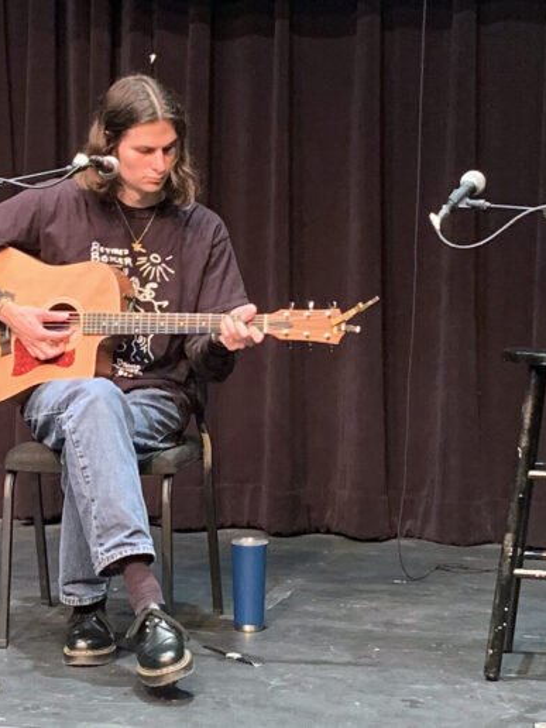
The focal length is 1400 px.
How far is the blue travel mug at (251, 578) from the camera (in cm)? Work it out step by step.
Opposite edges: (249, 536), (246, 632)
Actual size across the line of sight ≈ 23.0 cm
Apparent size = √((249 − 246)² + (632 − 536)²) = 96 px
Depth = focal length × actual size ÷ apparent size = 1400 × 23.0 ÷ 96 = 335.4 cm
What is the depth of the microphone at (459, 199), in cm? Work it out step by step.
Opposite edges: (482, 171), (437, 227)
Actual size across the line of sight ≈ 12.7 cm
Apparent size = √((482 − 437)² + (227 − 171)²) = 72 px
Depth = focal length × actual size ÷ apparent size = 1400 × 12.7 ÷ 72 = 246.9 cm
